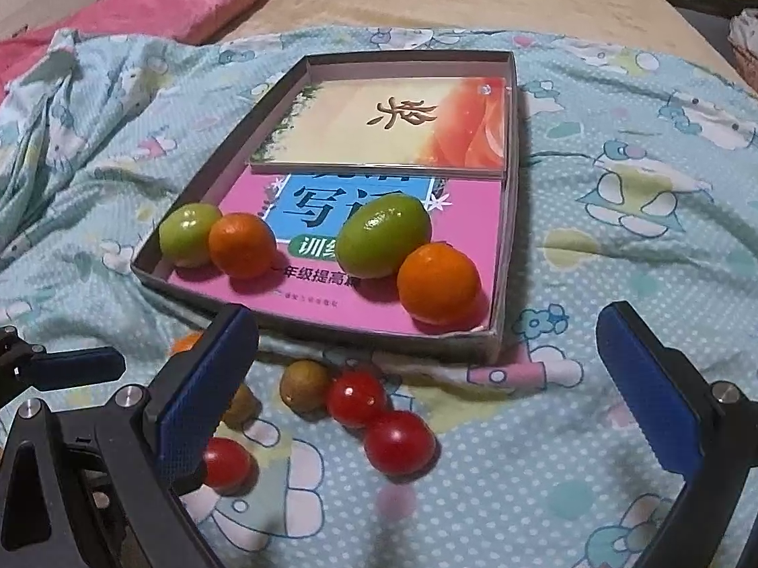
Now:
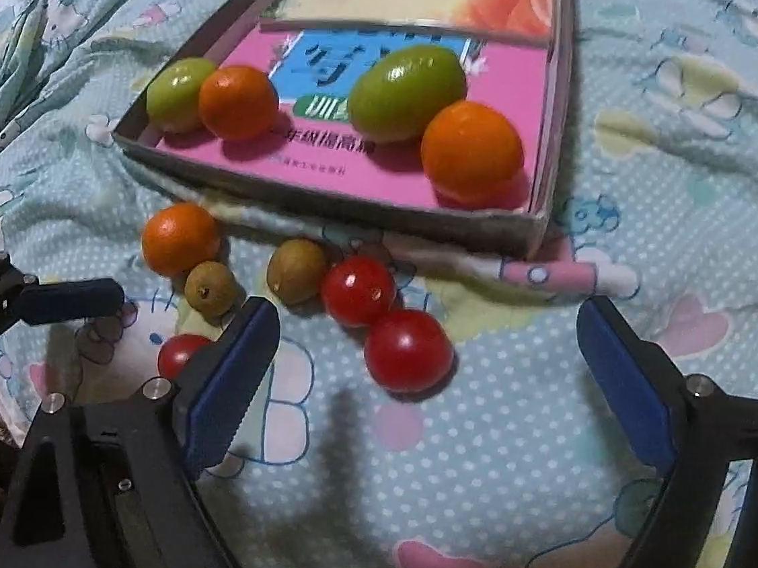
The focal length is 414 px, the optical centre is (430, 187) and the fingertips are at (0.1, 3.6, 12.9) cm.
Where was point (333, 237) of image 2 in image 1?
[332, 358]
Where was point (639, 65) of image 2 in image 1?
[582, 182]
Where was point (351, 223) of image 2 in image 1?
[346, 346]
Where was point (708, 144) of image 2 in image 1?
[647, 243]
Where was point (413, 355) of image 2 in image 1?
[403, 445]
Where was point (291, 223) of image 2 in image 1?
[297, 348]
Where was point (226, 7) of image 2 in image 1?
[220, 150]
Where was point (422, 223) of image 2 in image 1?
[403, 344]
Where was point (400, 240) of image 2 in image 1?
[387, 358]
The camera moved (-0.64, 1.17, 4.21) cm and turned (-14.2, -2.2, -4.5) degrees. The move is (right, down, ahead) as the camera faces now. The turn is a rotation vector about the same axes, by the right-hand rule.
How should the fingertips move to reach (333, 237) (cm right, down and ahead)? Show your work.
Same point in image 1: (332, 358)
Lens distortion: too large to triangulate
Estimated depth ≈ 15.9 cm
Right of the camera = (x - centre x) × depth / focal length = (333 - 430) × 15.9 / 414 = -3.7 cm
Down from the camera = (y - centre y) × depth / focal length = (237 - 187) × 15.9 / 414 = 1.9 cm
From the fingertips = (right, down, depth) - fingertips = (-3.7, 1.9, 15.9) - (0.1, 3.6, 12.9) = (-3.8, -1.7, 3.0) cm
Would the fingertips close on that exact spot? no
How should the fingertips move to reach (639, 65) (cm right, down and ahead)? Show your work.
Same point in image 1: (582, 182)
Lens distortion: too large to triangulate
Estimated depth ≈ 21.3 cm
Right of the camera ≈ 12.3 cm
Down from the camera ≈ -7.2 cm
From the fingertips = (right, down, depth) - fingertips = (12.3, -7.2, 21.3) - (0.1, 3.6, 12.9) = (12.2, -10.8, 8.4) cm
Would the fingertips close on that exact spot? no
